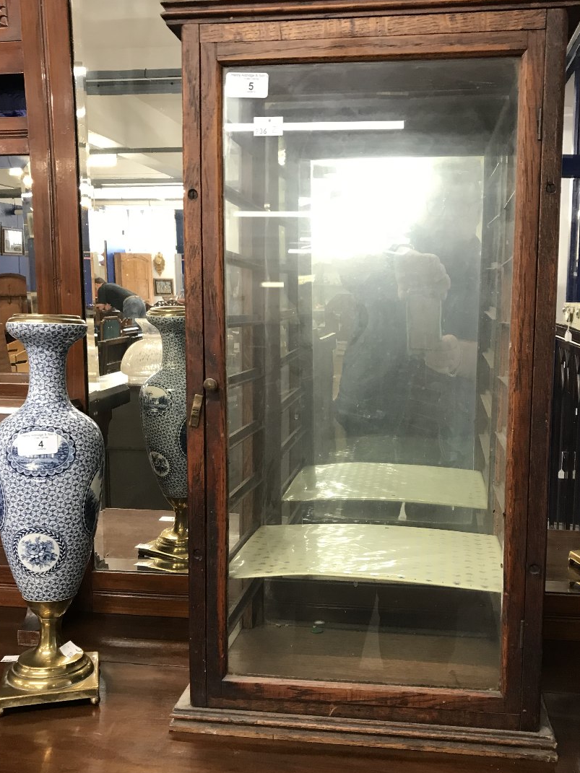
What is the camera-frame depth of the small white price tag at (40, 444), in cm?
110.9
